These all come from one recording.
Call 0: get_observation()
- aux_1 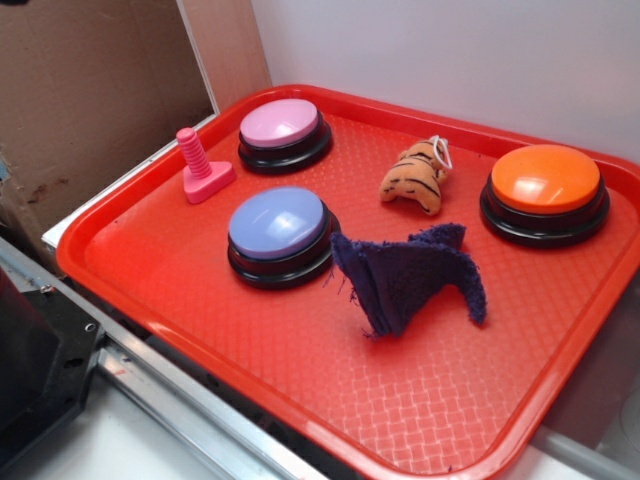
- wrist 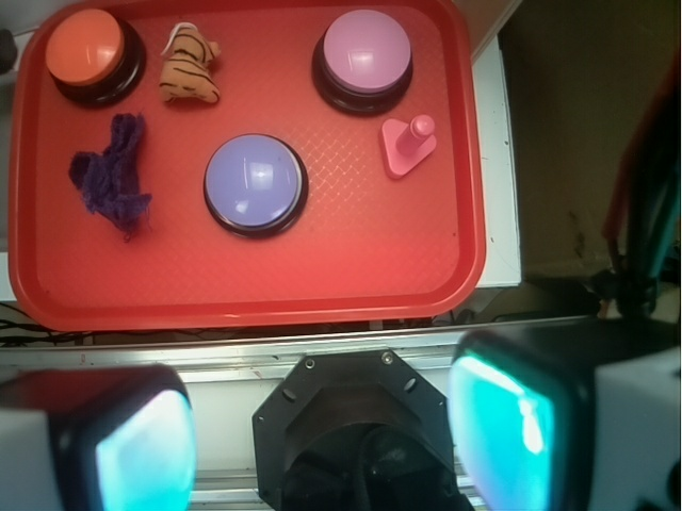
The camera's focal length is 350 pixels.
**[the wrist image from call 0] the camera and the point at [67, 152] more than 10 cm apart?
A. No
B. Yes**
B.

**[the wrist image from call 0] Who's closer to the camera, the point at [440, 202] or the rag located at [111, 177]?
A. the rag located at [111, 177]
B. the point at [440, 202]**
A.

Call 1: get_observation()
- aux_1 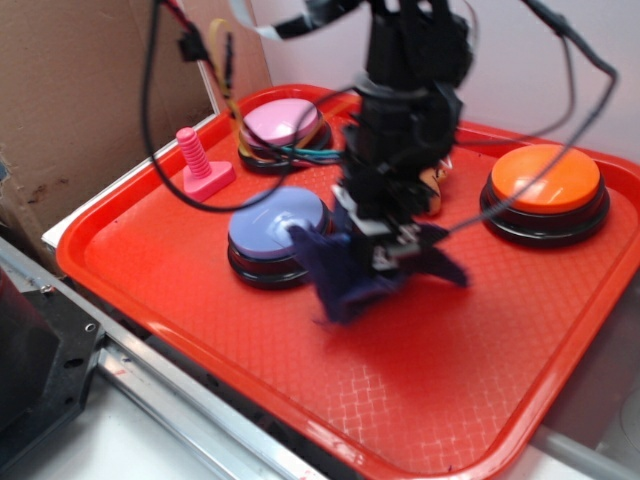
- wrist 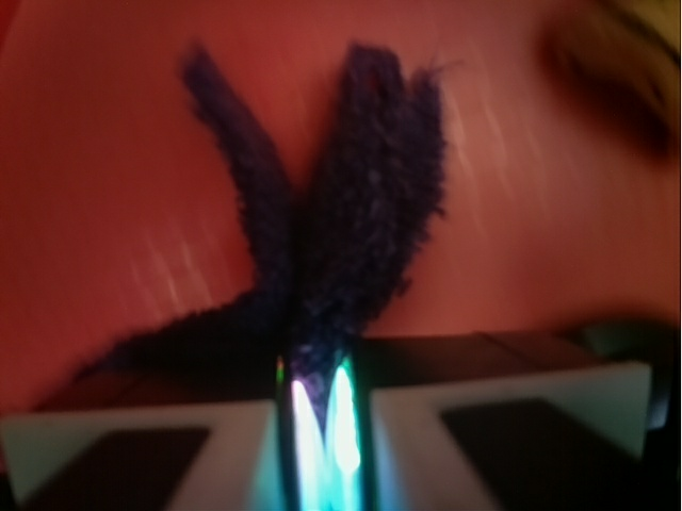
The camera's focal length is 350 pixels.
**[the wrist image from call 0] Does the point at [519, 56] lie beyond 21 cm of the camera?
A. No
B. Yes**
B.

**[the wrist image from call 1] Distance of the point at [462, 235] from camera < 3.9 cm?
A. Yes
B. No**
B.

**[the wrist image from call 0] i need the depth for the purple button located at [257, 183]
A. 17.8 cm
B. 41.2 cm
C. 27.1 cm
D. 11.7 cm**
C.

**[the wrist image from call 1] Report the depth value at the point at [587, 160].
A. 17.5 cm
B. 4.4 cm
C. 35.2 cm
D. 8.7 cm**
D.

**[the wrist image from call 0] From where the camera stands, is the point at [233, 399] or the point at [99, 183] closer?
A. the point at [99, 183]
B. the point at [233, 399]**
A.

